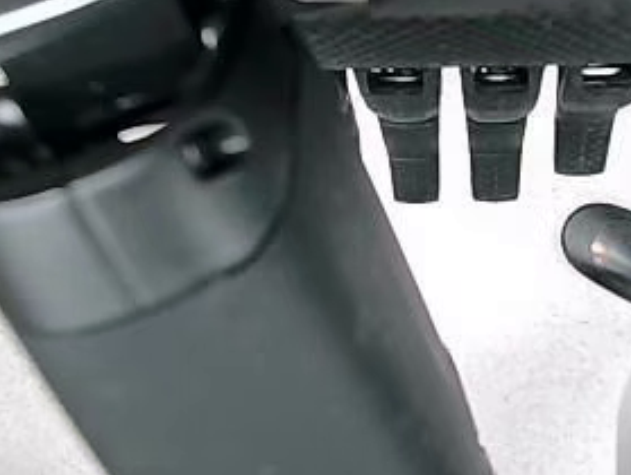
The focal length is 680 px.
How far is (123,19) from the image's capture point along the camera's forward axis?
0.065m

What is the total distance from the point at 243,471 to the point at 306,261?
0.072 ft

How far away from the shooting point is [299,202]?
5.9 cm

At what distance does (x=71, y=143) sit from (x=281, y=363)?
0.028 metres

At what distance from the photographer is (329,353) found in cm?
6.1

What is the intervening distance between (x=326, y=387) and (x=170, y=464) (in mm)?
16

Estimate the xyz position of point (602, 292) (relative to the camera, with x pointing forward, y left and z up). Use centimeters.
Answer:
(53.4, -23.7, -4.5)

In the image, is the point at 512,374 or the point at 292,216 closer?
the point at 292,216

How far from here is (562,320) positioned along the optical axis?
54.3 cm

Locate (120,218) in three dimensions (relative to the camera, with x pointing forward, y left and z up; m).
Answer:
(0.054, 0.014, 0.001)

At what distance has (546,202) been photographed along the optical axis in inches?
21.73

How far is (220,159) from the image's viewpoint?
5.6 centimetres

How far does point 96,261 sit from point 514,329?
0.539 metres

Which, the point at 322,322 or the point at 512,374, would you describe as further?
the point at 512,374

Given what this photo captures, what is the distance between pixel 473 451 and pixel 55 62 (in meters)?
0.059

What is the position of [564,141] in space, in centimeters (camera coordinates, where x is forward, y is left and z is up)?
(14.2, -5.3, 2.1)

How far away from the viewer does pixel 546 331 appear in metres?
0.547

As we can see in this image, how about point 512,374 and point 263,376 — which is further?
point 512,374

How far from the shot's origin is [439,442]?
0.071m

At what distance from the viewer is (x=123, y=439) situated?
6.5 centimetres
